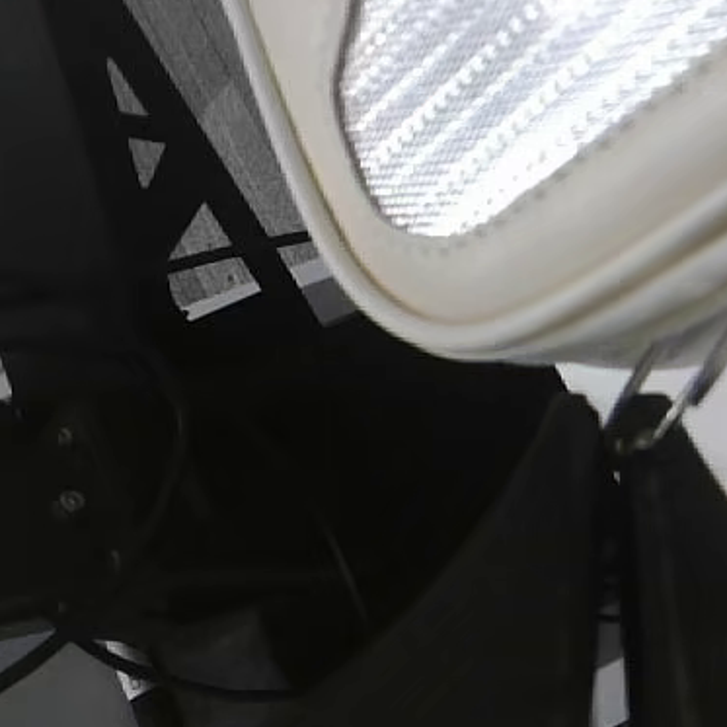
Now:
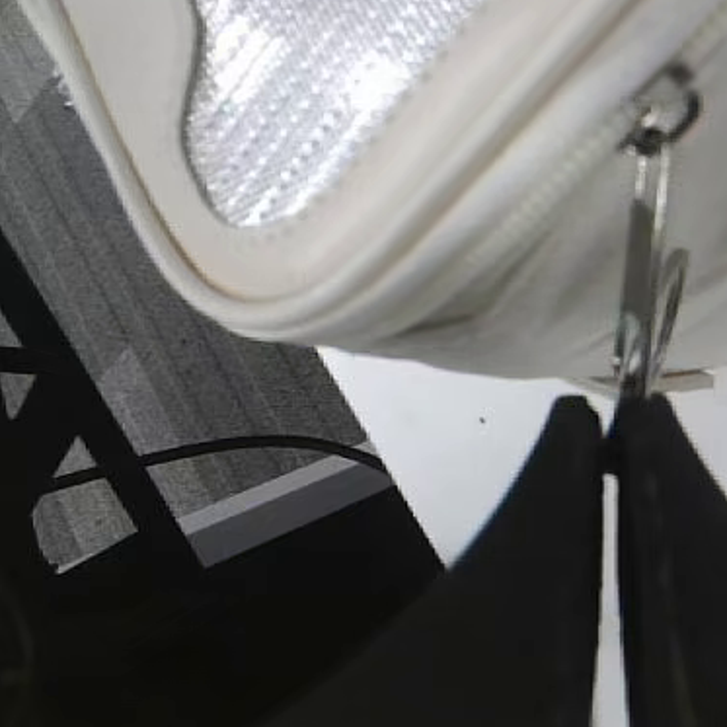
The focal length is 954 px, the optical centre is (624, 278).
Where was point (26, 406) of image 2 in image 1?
[156, 176]
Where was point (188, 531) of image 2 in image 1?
[295, 291]
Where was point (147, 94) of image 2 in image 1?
[298, 29]
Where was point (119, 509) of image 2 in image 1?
[235, 276]
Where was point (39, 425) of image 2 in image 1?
[161, 199]
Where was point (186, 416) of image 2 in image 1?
hidden
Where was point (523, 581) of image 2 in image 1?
on the gripper
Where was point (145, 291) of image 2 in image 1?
hidden
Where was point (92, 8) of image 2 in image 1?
out of view
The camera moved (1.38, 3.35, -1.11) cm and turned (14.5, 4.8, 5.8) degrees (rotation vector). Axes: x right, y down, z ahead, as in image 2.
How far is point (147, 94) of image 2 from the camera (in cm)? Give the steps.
Same point in image 1: (298, 29)
Lens distortion: small
Corrected for the turn = (298, 29) rotated by (-14.5, -4.8, -5.8) degrees = (205, 310)
Shift in y = 310 - 94 = 216 px
Pixels from centre = 310 - 278 = 32 px
Depth = (focal length · move down - pixels from centre · move ahead) / shift = (954 · 3.35 - 32 · (-1.11)) / 216 = (3195.9 - (-35.52)) / 216 = 3231.42 / 216 = 15.0 cm
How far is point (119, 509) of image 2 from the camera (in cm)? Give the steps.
Same point in image 1: (235, 276)
Lens distortion: small
Corrected for the turn = (235, 276) rotated by (-14.5, -4.8, -5.8) degrees = (135, 575)
Shift in y = 575 - 509 = 66 px
Pixels from centre = 575 - 278 = 297 px
Depth = (focal length · move down - pixels from centre · move ahead) / shift = (954 · 3.35 - 297 · (-1.11)) / 66 = (3195.9 - (-329.67)) / 66 = 3525.57 / 66 = 53.4 cm
